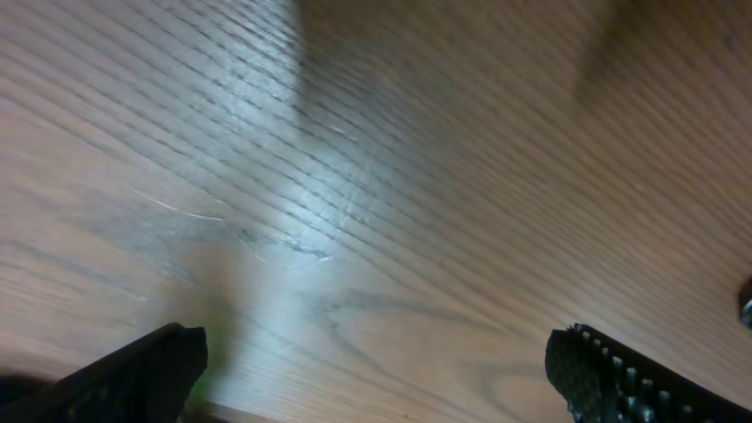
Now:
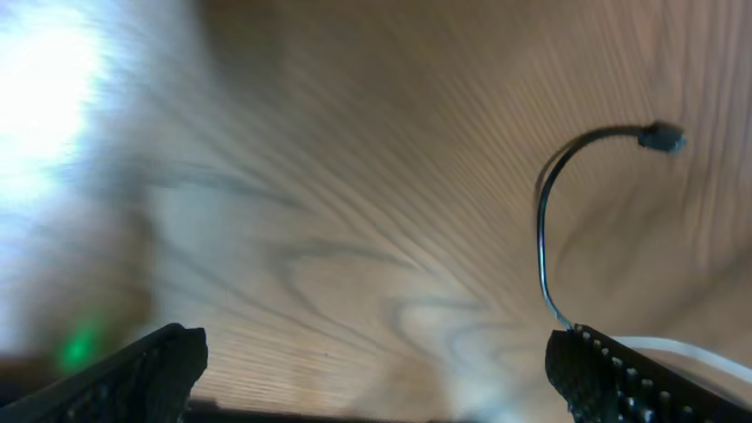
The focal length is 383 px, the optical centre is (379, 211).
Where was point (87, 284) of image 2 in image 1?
[150, 324]
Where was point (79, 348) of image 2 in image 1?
hidden
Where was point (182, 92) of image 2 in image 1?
[172, 145]
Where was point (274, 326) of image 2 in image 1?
[336, 379]
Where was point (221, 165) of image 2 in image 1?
[231, 215]
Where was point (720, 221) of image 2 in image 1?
out of view
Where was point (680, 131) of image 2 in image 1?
out of view
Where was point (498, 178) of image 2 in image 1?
[608, 216]
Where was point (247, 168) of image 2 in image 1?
[258, 217]
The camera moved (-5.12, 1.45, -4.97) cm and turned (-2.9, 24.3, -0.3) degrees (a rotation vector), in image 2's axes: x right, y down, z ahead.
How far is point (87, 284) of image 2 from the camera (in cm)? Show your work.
In image 1: (150, 324)
Lens distortion: small
Without the rotation = (150, 324) rotated by (2.9, -24.3, 0.3) degrees = (-163, 351)
Shift in x = -163 - 87 = -250 px
Pixels from centre = -163 - 379 = -542 px
Depth = (focal length * move right - pixels from centre * move ahead) / shift = (383 * (-5.12) - (-542) * (-4.97)) / (-250) = (-1960.96 - 2693.74) / (-250) = -4654.7 / (-250) = 18.6 cm
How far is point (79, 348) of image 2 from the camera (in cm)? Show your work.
In image 1: hidden, so can't triangulate
Depth ~ 21.2 cm
